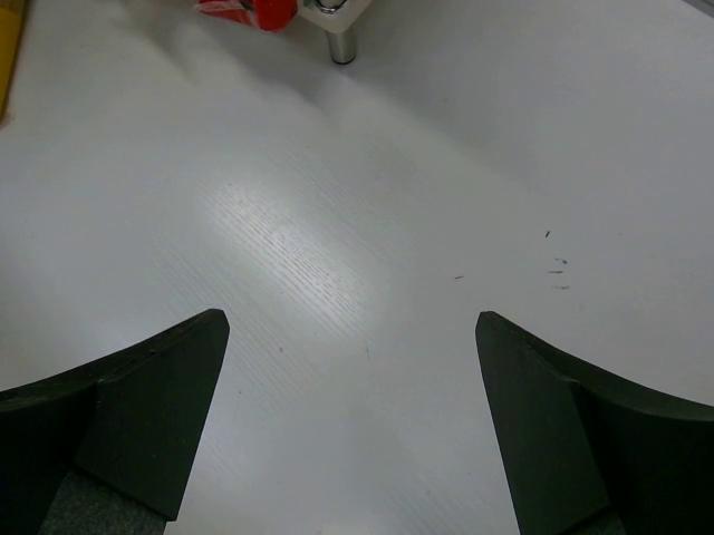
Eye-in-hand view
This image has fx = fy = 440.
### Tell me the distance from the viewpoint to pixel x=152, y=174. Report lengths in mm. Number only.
415

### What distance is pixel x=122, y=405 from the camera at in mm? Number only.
88

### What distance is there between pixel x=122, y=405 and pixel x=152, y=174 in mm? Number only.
379

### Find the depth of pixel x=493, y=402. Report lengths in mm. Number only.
132

